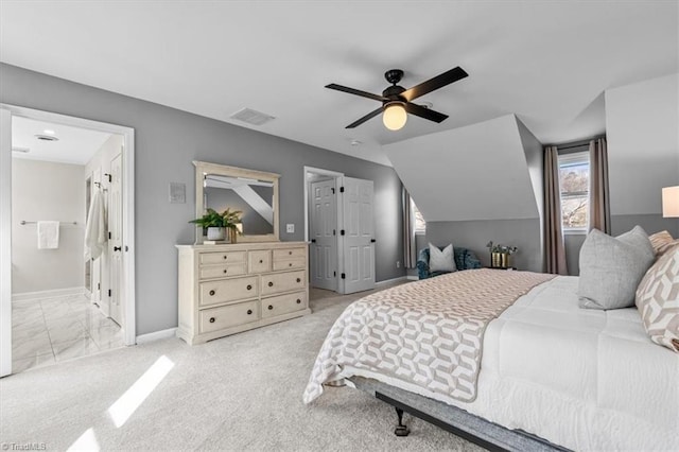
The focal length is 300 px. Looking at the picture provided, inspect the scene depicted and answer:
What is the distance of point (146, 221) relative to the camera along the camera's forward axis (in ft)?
10.3

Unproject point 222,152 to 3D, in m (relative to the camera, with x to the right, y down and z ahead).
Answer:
(-1.48, -0.93, 3.77)

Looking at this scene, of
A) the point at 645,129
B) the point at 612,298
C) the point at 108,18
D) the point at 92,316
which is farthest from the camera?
the point at 92,316

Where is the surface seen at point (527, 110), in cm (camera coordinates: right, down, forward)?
(219, -134, 347)

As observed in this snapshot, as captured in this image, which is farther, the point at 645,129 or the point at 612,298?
the point at 645,129

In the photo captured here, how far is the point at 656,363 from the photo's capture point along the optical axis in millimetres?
974

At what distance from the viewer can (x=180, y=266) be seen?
3275 mm

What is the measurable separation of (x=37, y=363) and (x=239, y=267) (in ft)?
6.00

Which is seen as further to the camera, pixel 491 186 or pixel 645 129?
pixel 491 186

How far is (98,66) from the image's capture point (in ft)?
8.21

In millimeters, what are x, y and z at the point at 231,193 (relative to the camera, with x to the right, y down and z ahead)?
(-1368, -411, 3795)

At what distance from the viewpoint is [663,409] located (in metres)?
0.94

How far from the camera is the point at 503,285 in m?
2.11

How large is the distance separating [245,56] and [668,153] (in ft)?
13.6

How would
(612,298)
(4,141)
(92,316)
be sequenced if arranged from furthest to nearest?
1. (92,316)
2. (4,141)
3. (612,298)

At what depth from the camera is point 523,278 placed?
7.94 feet

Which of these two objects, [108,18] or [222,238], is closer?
[108,18]

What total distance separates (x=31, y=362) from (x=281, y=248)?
8.07 ft

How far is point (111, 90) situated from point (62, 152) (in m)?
2.87

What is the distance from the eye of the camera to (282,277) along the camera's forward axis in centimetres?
378

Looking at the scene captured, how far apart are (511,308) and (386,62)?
2068mm

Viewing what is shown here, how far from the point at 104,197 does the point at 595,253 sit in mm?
5349

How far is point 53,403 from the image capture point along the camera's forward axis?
6.48ft
